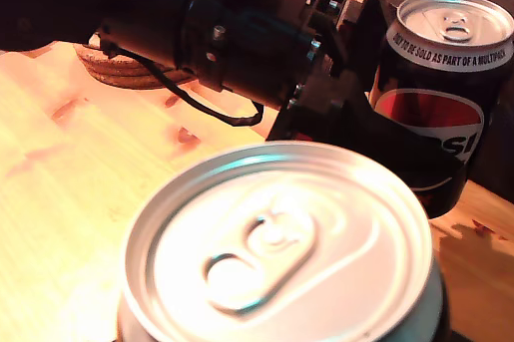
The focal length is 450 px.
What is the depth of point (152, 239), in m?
0.081
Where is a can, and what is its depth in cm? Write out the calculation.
Position in the image: (448, 47)
Edge pixels: (384, 43), (498, 91)
Size in the image = sqrt((498 - 384)^2 + (91 - 43)^2) = 124 px
Physical size ≈ 5.8 cm
Distance = focal length * physical size / size in the image = 450 * 5.8 / 124 = 21.0 cm
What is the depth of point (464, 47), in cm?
19.5
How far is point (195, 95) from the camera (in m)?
0.524
